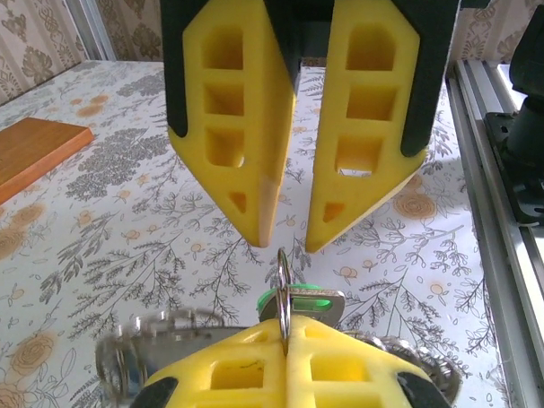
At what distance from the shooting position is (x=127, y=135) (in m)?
0.48

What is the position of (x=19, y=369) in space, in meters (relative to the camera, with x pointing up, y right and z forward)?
(-0.114, -0.174, 0.241)

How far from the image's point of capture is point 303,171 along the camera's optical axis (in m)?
0.39

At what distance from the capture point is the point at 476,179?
356mm

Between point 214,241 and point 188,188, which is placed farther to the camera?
point 188,188

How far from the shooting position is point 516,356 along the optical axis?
22.0 centimetres

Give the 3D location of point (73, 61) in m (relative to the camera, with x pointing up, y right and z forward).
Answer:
(0.296, -0.412, 0.730)

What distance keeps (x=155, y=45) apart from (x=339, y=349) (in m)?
0.81

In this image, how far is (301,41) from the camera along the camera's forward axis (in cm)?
12.8

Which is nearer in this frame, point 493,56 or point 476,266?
point 476,266

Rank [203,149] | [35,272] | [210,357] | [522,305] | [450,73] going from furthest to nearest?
1. [450,73]
2. [35,272]
3. [522,305]
4. [203,149]
5. [210,357]

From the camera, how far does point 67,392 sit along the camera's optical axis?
0.23 metres

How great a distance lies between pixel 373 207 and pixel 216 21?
0.06 meters

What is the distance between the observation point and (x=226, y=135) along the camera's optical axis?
9.5 centimetres

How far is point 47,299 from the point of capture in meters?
0.28

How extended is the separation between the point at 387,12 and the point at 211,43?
0.04m

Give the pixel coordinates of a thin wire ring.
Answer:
(284,276)

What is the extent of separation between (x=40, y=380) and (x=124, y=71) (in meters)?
0.59
